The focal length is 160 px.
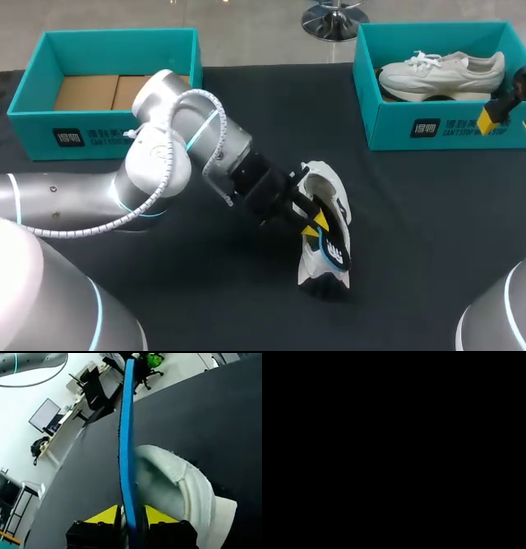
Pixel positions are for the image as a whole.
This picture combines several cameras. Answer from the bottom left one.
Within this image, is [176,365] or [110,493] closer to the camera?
[110,493]

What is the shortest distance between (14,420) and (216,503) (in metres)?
3.138

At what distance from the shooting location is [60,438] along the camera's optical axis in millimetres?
2402

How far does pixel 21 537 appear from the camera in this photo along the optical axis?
2175 millimetres

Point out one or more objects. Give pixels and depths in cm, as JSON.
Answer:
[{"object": "shoe", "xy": [191, 488], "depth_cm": 10.8}]

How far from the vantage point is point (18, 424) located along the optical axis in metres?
2.374

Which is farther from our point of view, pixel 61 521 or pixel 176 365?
pixel 176 365

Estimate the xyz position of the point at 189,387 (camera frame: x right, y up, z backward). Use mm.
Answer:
(141, 150, -352)

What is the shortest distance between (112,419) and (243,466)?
1.654 feet

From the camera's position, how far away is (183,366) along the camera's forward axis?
2.249m

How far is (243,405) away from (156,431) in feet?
0.616

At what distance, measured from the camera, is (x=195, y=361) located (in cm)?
206.3

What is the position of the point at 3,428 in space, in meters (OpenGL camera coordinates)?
(-2.236, 0.365, -2.195)

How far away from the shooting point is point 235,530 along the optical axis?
0.131m

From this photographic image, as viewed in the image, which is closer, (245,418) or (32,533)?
(245,418)

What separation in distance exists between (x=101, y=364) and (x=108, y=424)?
3529 millimetres

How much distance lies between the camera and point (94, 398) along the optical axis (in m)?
2.109

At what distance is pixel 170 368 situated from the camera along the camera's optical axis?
256.7 centimetres
